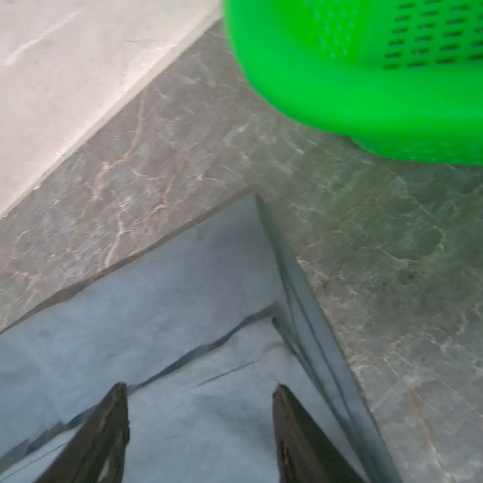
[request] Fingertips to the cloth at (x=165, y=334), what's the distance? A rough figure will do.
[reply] 10cm
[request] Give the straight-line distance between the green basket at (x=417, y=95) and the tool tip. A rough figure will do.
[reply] 10cm
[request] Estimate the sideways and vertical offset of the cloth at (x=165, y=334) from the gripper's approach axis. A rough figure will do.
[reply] 2cm left / 5cm down
